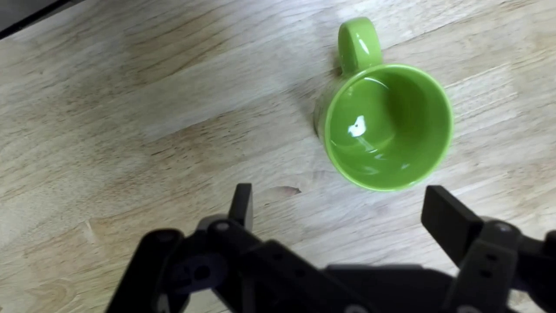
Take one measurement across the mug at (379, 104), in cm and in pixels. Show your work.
True size ≈ 7.9 cm
Opposite edges: (330, 160), (414, 67)
Apparent size = sqrt((414 - 330)^2 + (160 - 67)^2) = 125 px
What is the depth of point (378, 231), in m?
0.331
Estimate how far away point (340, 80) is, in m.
0.236
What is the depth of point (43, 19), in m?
0.294
